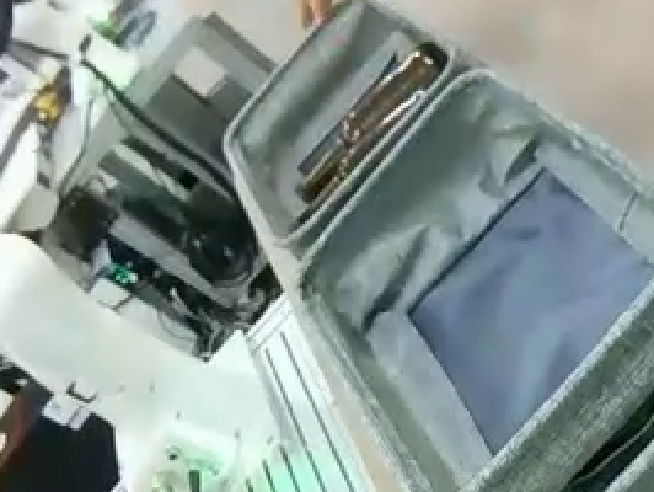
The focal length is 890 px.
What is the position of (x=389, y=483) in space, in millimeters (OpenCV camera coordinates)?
(43, 167, 614)

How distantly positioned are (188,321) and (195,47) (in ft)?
2.800

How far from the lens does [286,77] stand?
3.101ft

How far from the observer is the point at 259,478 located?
97.9 cm

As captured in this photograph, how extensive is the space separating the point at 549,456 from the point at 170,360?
0.657 metres

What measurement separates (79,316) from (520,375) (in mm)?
567

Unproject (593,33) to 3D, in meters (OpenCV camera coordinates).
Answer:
(0.224, -0.188, 0.732)

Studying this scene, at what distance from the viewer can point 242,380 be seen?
1.065 metres

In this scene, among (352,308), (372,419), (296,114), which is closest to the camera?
(372,419)

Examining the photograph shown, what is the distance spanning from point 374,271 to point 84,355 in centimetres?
43.3

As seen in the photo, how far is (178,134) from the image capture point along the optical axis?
2.539m

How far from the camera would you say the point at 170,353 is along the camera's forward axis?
103.8cm

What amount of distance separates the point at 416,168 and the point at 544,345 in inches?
7.08

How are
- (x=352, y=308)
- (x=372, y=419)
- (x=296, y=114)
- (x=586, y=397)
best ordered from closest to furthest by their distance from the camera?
(x=586, y=397), (x=372, y=419), (x=352, y=308), (x=296, y=114)

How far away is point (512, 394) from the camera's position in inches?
22.40

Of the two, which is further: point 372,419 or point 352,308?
point 352,308

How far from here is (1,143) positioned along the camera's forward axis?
3.001 metres

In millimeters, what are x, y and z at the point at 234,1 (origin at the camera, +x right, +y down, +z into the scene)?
(-264, -672, 2389)

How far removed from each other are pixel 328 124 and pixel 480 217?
1.040ft

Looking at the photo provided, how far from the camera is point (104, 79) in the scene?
234.7cm

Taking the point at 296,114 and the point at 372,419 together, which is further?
the point at 296,114

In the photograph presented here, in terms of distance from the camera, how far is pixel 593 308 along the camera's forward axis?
21.96 inches
